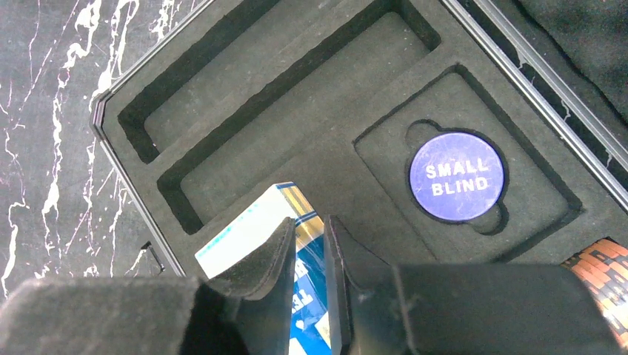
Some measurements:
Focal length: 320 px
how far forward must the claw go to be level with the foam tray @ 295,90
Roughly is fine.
Something like 9 cm.
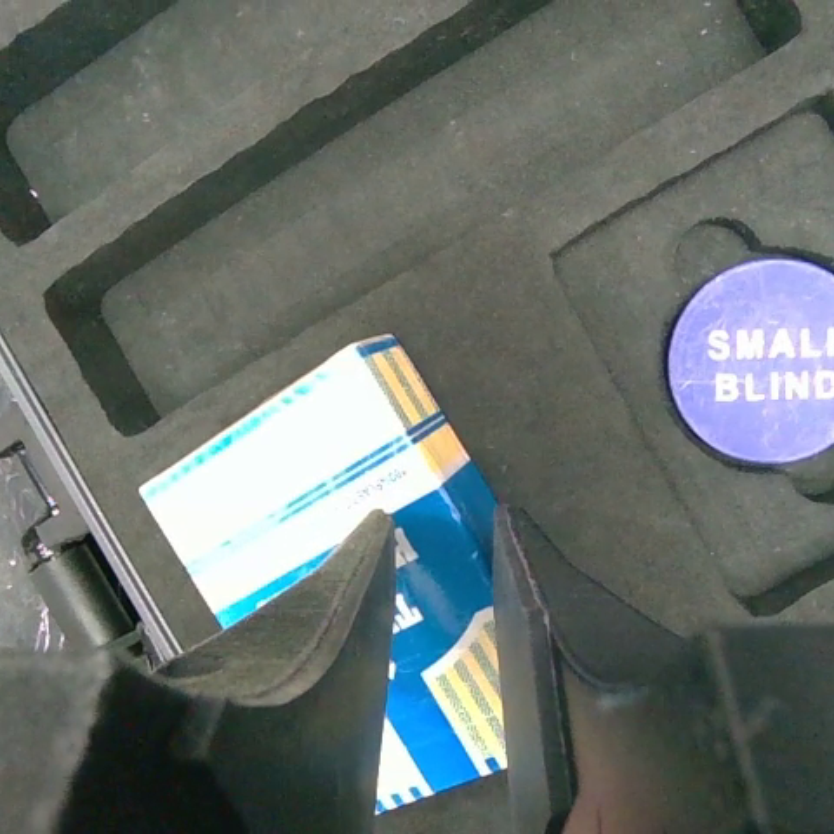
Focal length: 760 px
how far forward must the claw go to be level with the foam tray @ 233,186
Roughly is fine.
Something like 8 cm.
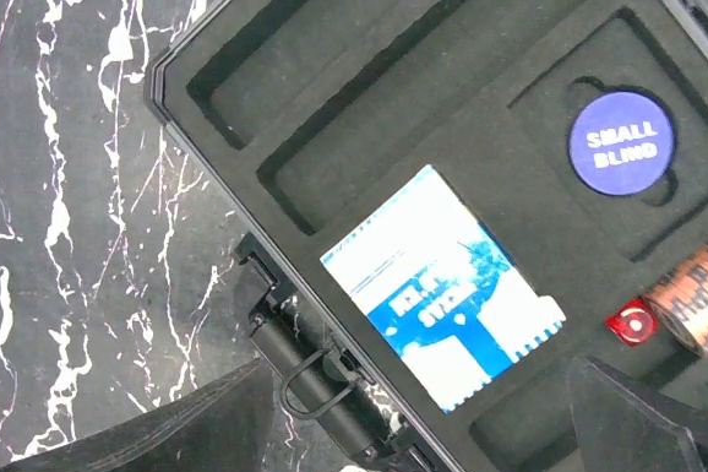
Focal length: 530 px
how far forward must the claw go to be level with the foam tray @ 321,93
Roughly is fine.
Something like 14 cm.
